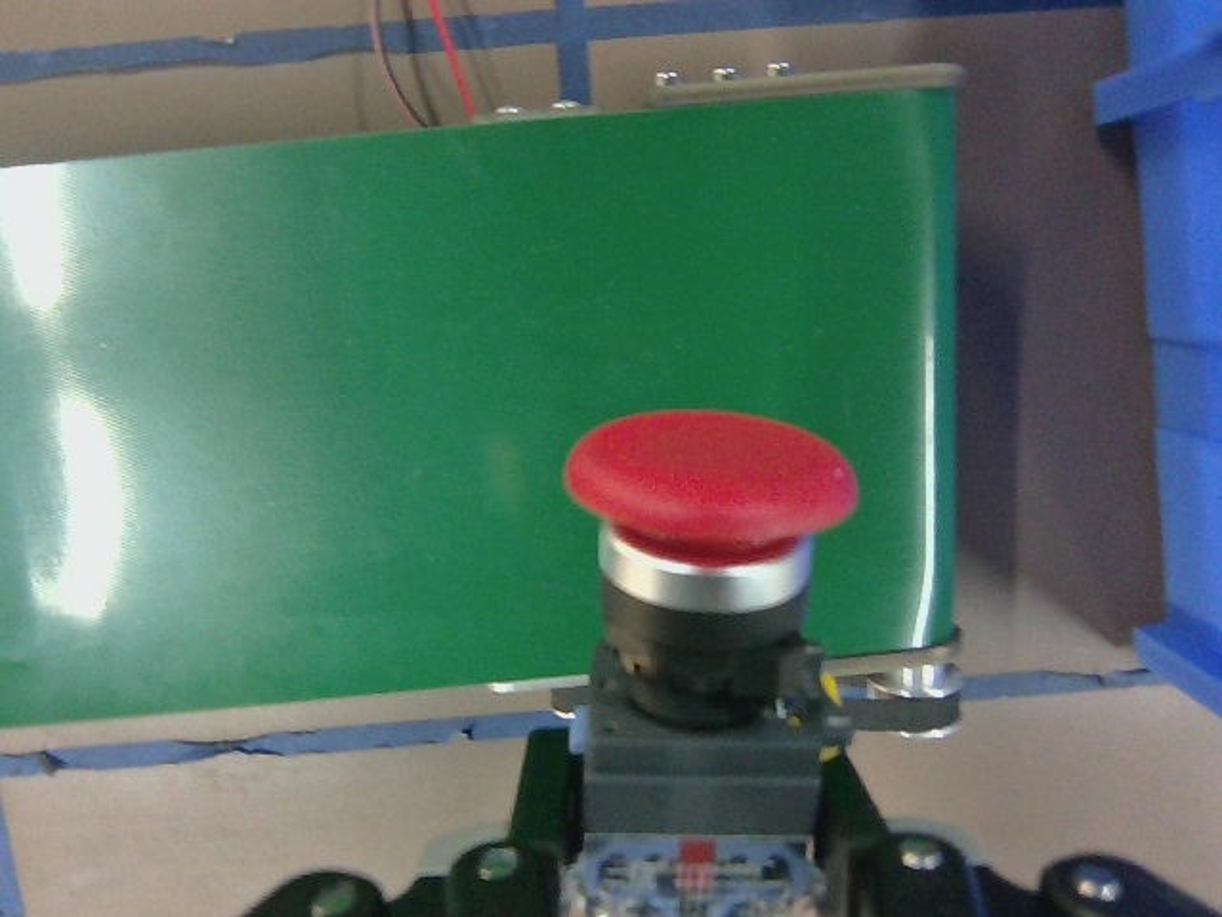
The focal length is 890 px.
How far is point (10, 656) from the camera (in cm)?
24.2
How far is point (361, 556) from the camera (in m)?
0.240
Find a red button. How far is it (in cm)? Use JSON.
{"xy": [697, 486], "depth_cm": 12.1}
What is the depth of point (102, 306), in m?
0.227
